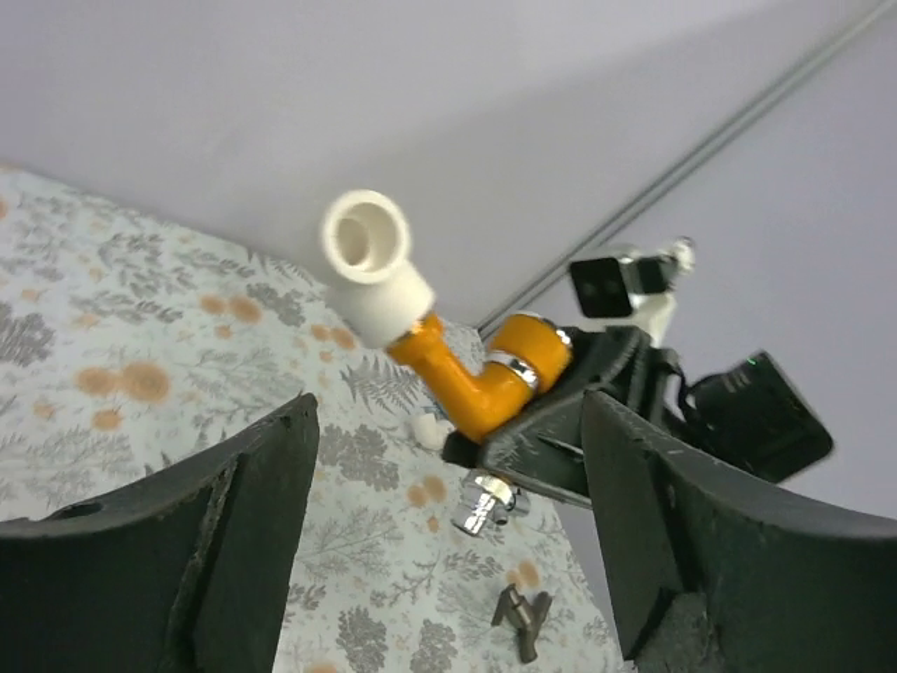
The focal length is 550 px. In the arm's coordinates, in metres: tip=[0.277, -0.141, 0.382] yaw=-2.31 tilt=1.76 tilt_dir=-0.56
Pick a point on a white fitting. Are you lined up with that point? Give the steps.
White fitting: pixel (379, 293)
Spot straight below the gripper: below the image
Error right in the image ≈ -0.017 m
Error up in the image ≈ 0.069 m
Image right, in the arm's axes = (cos(yaw), sin(yaw)) = (cos(-2.31), sin(-2.31)) = (-0.674, -0.739)
Image up, in the arm's axes = (-sin(yaw), cos(yaw)) = (0.739, -0.674)
Move = error right × image right + error up × image up = -0.017 × (-0.674, -0.739) + 0.069 × (0.739, -0.674) = (0.062, -0.034) m
Goal = tip + move = (0.277, -0.141) + (0.062, -0.034) = (0.339, -0.175) m
Distance to move = √(0.062² + (-0.034)²) = 0.071 m
Lined up (within 0.02 m)? 0.071 ≥ 0.02, so no
